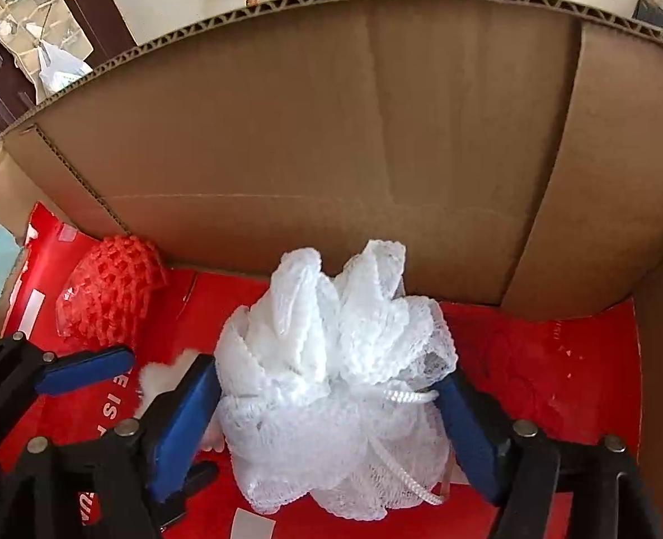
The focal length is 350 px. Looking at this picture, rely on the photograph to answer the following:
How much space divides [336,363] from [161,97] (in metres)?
0.099

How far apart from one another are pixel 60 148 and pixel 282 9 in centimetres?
13.8

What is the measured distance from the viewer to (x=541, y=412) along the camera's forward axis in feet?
0.412

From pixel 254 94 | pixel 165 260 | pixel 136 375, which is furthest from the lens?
pixel 165 260

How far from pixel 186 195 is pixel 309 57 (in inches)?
3.51

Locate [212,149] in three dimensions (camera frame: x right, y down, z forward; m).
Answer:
(-0.041, -0.042, 0.109)

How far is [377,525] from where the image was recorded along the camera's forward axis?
0.384ft

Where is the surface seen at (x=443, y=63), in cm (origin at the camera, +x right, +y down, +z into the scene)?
(2.6, -4.7, 6.5)

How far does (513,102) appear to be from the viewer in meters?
0.067

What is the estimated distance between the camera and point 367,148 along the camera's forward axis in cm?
9.5

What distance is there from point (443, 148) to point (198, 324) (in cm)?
15.9

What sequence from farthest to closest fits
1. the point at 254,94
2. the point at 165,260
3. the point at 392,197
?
the point at 165,260
the point at 392,197
the point at 254,94

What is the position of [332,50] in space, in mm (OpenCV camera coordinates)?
(1, -52, 70)

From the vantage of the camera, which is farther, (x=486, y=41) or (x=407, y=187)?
(x=407, y=187)

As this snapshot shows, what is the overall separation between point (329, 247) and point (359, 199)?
1.39 inches

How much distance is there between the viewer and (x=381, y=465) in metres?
0.092

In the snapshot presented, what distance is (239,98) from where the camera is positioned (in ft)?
0.289

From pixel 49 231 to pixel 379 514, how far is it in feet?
0.839

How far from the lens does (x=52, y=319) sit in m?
0.178

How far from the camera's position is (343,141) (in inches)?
3.74

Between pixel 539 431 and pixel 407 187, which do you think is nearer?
pixel 539 431

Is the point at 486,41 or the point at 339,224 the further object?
the point at 339,224

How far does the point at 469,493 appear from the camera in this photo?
0.384ft
